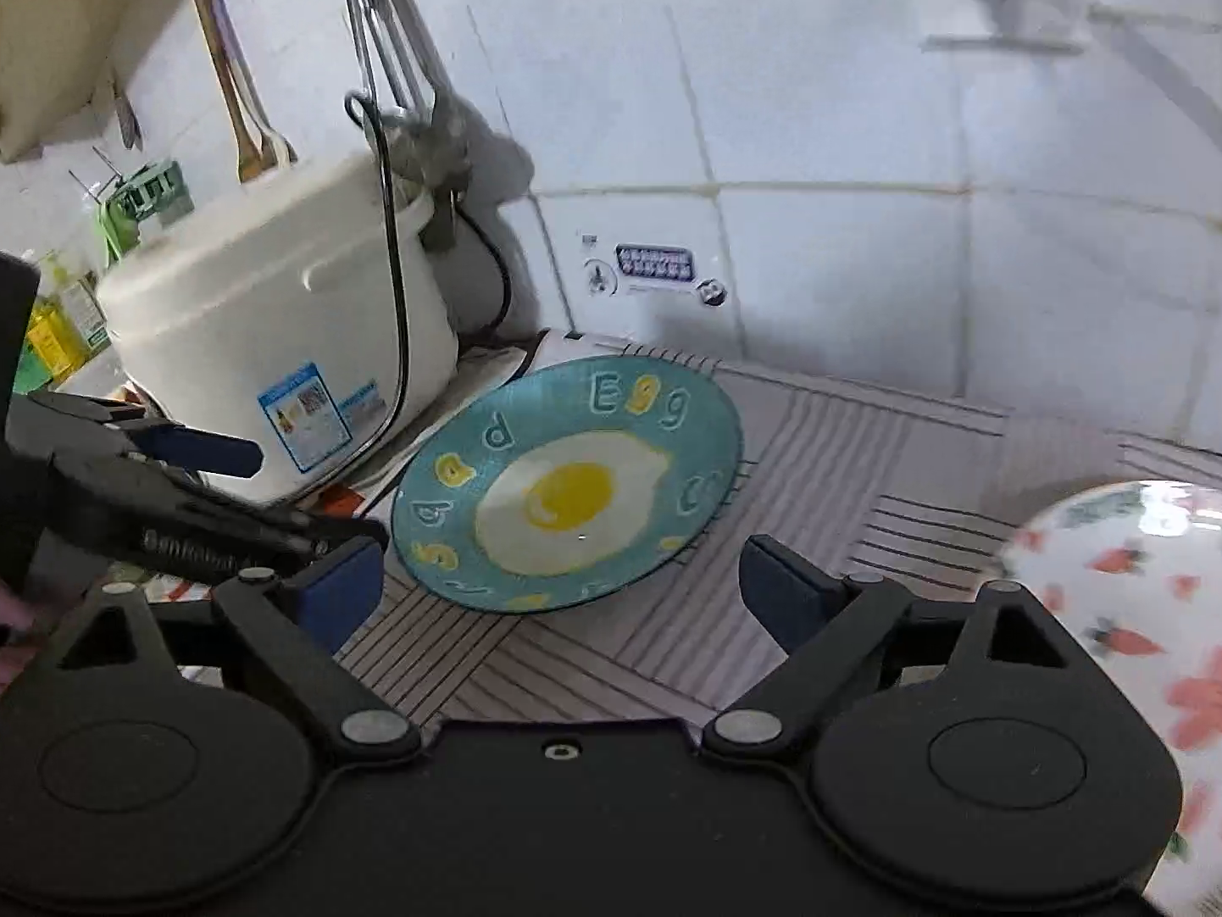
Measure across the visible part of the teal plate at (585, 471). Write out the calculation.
Real size ≈ 19.4 cm
Opposite edges: (403, 561), (733, 407)
Apparent size = √((733 − 403)² + (561 − 407)²) = 364 px
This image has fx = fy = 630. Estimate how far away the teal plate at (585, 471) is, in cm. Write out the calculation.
Distance = focal length × real size / apparent size = 630 × 19.4 / 364 = 33.6 cm
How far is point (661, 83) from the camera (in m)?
0.332
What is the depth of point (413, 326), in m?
0.450
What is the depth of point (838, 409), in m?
0.345
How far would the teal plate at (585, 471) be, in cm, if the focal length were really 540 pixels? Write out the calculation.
Distance = focal length × real size / apparent size = 540 × 19.4 / 364 = 28.8 cm
